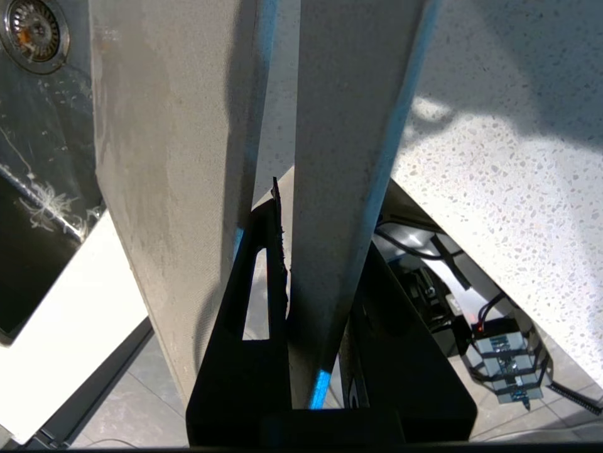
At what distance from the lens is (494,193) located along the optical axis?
12.23 inches

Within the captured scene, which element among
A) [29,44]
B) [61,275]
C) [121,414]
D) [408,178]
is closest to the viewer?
[408,178]

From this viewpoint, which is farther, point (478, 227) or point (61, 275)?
point (61, 275)

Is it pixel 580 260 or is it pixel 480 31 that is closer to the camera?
pixel 480 31

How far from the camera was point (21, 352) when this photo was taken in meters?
0.52

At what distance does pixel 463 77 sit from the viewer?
282 millimetres

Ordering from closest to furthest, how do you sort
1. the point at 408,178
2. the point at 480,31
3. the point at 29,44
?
the point at 480,31 < the point at 408,178 < the point at 29,44

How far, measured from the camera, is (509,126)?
0.954 feet

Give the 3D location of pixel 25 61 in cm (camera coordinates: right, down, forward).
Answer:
(-44.0, -26.3, 60.2)

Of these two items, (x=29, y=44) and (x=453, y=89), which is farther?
(x=29, y=44)

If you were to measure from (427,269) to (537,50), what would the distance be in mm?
888

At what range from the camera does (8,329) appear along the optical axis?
1.831ft

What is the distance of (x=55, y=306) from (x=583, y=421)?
1.60 metres

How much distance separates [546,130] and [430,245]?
0.72 m

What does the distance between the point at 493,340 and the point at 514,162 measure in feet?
2.67

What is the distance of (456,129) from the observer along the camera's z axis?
0.30 metres

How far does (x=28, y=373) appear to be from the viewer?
0.52m

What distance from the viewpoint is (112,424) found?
1.91 meters

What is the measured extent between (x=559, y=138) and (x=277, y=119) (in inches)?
7.68

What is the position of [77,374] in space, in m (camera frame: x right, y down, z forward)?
(-0.285, 0.188, 0.487)

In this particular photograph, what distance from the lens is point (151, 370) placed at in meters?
1.71

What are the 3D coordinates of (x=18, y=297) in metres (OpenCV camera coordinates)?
(-0.449, 0.113, 0.598)

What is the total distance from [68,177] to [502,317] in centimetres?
100.1
